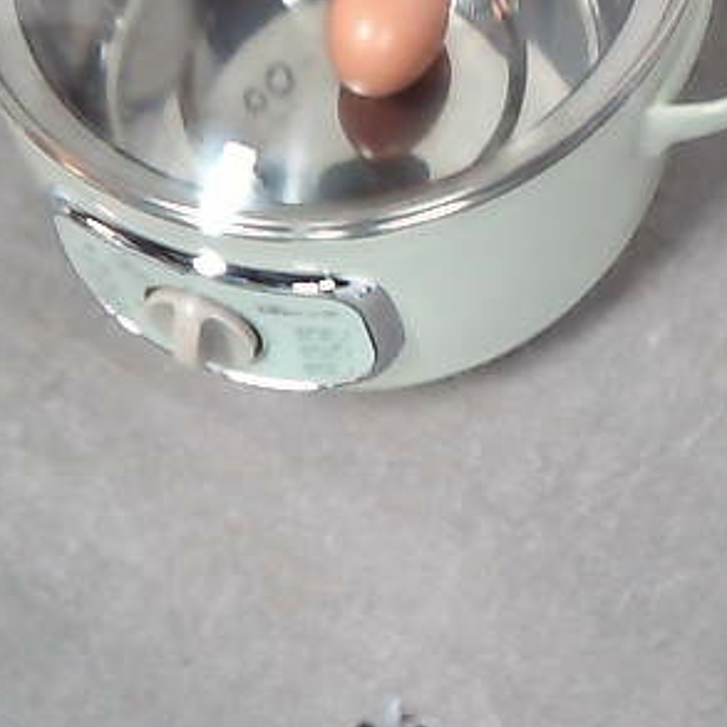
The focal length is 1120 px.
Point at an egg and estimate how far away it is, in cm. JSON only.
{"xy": [390, 3], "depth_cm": 39.4}
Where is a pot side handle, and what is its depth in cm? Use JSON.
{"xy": [676, 125], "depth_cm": 34.0}
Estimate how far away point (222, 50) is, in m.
0.455
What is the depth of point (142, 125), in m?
0.431
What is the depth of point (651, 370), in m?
0.443
